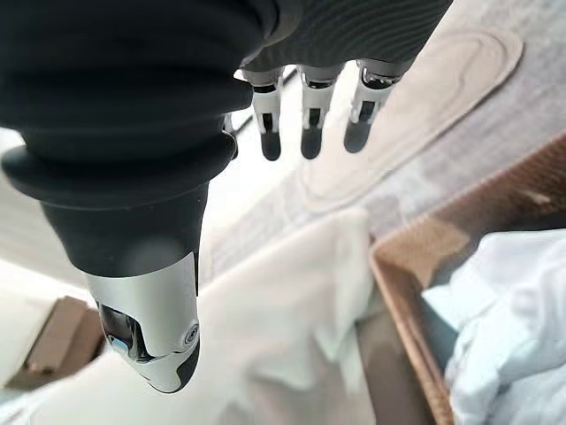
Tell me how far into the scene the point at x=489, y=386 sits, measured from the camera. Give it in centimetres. Depth: 24.7 cm.
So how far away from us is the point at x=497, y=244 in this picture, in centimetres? It's 30.7 cm away.
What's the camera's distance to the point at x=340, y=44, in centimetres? Roughly 8.8 cm from the viewpoint.
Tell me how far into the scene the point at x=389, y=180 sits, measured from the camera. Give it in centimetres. It's roughly 78.1 cm from the lens.
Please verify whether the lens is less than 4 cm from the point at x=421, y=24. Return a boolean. False
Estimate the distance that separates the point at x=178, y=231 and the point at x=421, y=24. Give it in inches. Approximately 3.5 in.
